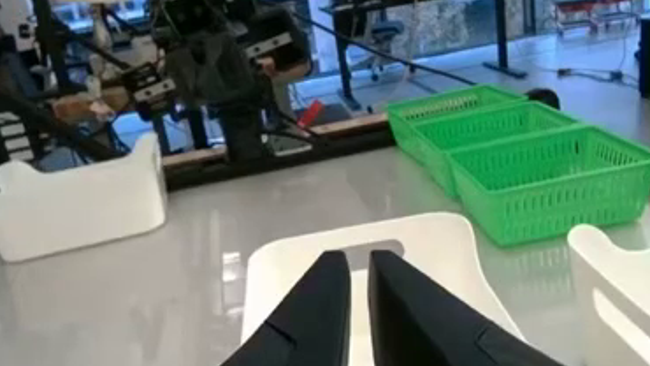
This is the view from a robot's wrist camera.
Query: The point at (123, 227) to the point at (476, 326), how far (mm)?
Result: It's about 609 mm.
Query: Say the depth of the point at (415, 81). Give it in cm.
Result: Around 451.2 cm.
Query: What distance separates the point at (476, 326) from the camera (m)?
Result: I'd estimate 0.074 m.
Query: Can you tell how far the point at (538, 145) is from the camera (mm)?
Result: Roughly 553 mm from the viewpoint.
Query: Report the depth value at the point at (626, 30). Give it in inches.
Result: Roughly 176.2 in from the viewpoint.
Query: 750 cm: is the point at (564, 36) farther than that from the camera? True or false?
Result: false
